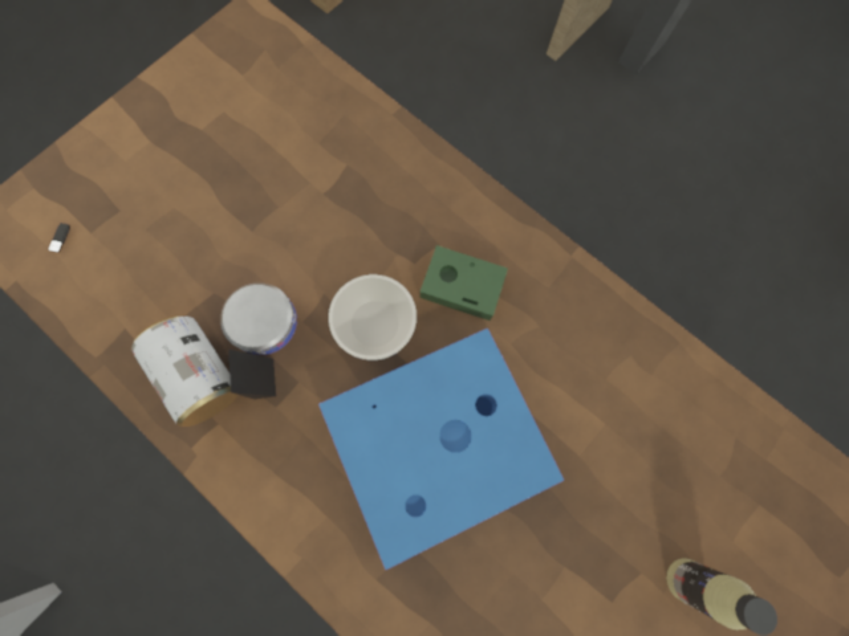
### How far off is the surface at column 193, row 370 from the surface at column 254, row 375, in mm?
about 64 mm

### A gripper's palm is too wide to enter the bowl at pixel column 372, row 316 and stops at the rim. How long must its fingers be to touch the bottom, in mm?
about 38 mm

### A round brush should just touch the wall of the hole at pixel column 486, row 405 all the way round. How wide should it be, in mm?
about 26 mm

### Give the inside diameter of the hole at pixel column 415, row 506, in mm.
about 24 mm

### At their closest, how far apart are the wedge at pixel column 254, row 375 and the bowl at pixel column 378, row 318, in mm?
about 88 mm

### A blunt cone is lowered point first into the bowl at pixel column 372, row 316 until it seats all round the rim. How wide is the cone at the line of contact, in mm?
about 96 mm

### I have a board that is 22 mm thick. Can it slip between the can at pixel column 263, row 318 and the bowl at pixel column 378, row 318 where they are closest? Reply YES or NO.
YES

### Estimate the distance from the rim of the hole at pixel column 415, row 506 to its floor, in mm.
about 11 mm

